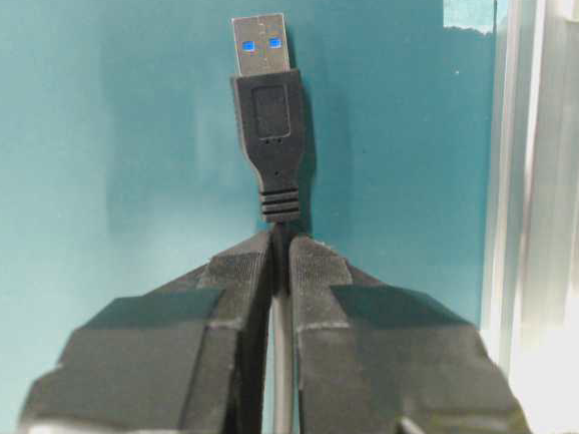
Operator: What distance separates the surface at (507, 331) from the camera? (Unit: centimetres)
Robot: About 15.0 cm.
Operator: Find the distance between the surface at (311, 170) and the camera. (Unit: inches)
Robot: About 6.2 in.
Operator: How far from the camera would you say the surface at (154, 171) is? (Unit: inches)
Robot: About 6.3 in.
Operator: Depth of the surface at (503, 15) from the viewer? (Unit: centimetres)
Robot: About 14.3 cm.
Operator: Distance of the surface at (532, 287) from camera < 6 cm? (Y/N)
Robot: N.
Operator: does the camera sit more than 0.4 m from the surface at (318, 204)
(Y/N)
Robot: N.
